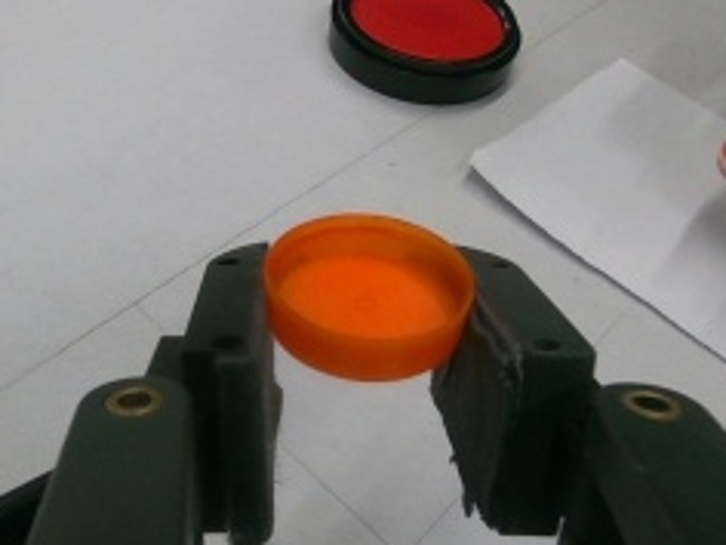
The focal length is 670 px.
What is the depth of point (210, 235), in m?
0.186
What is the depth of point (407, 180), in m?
0.207
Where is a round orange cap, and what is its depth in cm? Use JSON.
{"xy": [367, 294], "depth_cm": 10.5}
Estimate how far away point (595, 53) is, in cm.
25.7
